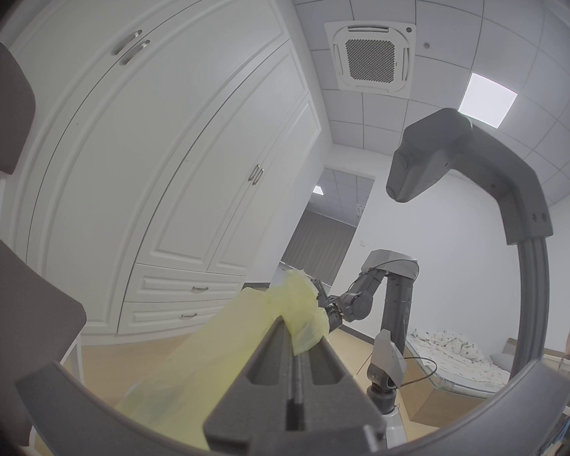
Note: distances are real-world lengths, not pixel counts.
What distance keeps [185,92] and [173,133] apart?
0.154m

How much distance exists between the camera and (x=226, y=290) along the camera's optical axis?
3.622 ft

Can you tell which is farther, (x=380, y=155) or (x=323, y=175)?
(x=323, y=175)

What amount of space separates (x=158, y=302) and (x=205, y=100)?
885 millimetres

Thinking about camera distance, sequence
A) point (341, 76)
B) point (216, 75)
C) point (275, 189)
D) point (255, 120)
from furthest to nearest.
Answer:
point (341, 76) → point (275, 189) → point (255, 120) → point (216, 75)

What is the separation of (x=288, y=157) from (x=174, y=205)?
79.3 centimetres

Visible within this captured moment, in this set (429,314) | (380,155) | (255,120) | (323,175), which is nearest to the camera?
(255,120)

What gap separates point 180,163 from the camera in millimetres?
586

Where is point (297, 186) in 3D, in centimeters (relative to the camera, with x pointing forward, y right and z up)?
(264.4, 19.1, 63.3)

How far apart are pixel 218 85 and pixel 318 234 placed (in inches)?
199.09

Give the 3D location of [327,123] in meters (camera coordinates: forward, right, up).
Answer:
(2.697, 0.721, 1.801)

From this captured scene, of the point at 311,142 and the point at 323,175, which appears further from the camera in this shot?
the point at 323,175

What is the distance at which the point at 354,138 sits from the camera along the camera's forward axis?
2740 millimetres

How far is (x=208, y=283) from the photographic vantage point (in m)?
0.935

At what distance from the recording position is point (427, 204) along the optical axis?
88.70 inches

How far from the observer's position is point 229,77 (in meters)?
0.573

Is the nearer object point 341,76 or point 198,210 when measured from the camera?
point 198,210

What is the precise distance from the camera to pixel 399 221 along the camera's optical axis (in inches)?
93.64

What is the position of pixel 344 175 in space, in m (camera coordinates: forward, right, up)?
(4.049, 1.444, 1.296)

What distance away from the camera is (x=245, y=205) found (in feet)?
3.245

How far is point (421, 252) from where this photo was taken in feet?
7.070

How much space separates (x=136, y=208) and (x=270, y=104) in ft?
2.626

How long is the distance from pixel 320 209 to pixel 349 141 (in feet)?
10.815
